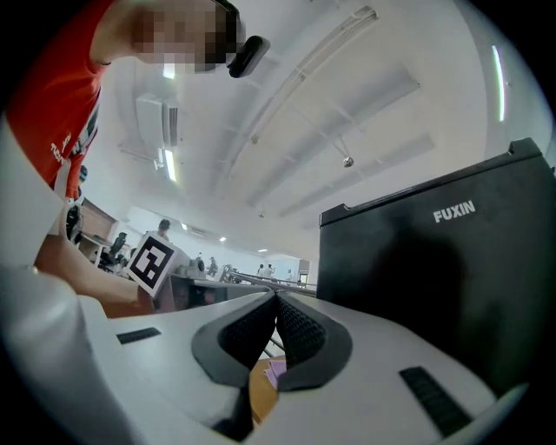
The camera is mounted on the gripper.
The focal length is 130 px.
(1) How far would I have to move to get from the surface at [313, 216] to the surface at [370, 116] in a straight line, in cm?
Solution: 409.4 centimeters.
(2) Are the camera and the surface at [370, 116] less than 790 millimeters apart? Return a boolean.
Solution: False
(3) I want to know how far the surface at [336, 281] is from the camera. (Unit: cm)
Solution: 17.8 centimeters.
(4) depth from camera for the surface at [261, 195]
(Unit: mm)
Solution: 4488 millimeters.
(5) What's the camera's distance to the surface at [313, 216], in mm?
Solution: 5382 millimeters.
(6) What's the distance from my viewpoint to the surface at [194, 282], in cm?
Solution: 14.0 centimeters.
